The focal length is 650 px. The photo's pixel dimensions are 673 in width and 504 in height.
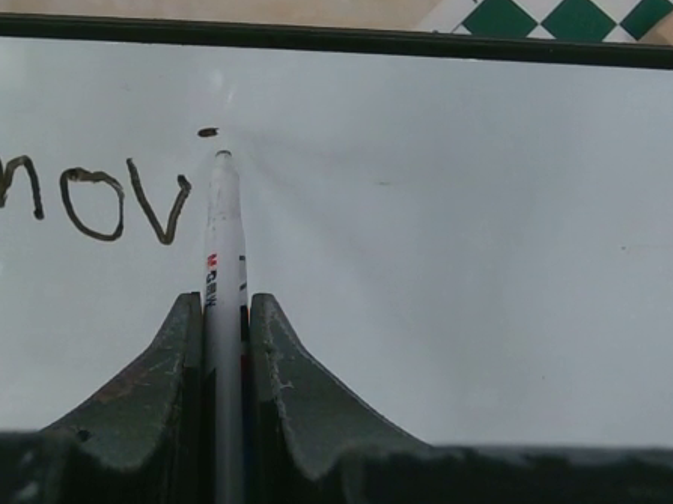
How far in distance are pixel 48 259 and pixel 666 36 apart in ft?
1.27

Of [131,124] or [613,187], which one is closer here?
[131,124]

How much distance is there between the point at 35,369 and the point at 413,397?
151 millimetres

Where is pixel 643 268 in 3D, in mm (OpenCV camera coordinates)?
(101, 5, 232)

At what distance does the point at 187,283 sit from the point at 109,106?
7.1cm

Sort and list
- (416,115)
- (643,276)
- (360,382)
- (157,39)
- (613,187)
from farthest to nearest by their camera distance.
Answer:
(360,382)
(643,276)
(613,187)
(416,115)
(157,39)

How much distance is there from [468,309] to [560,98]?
83 millimetres

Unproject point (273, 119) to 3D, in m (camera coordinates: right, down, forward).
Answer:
(-0.019, -0.038, 0.186)

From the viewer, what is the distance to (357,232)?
0.701 ft

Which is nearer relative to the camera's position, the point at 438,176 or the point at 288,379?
the point at 288,379

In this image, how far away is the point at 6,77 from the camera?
0.17 meters

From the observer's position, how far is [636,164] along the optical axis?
20.4cm

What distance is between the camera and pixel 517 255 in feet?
0.74

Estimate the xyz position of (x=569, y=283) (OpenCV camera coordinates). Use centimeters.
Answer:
(7.8, 1.0, 23.4)

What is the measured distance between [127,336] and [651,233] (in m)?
0.18

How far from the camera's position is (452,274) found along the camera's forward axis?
0.750 feet

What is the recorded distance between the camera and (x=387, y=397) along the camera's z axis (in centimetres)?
26.7

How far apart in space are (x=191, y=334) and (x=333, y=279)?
12.3cm

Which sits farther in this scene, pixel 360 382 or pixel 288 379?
pixel 360 382

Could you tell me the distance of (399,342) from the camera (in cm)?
24.8

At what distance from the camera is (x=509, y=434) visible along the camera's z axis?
28.8 centimetres

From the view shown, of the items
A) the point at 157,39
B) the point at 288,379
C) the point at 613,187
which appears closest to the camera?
the point at 288,379

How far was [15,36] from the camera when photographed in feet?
0.54
